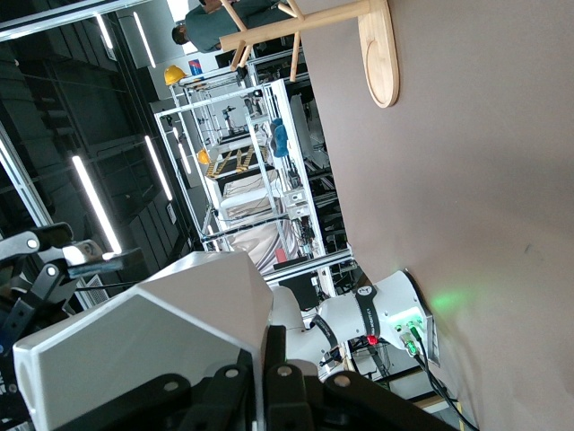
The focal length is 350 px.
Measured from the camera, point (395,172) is 30.8 inches away.
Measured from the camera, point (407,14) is 21.2 inches away.
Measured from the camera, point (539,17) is 12.6 inches away.
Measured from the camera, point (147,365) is 6.8 inches away.
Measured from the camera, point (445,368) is 32.8 inches away.
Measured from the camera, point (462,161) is 20.0 inches away.
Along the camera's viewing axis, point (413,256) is 32.3 inches out.
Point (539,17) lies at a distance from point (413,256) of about 22.7 inches.
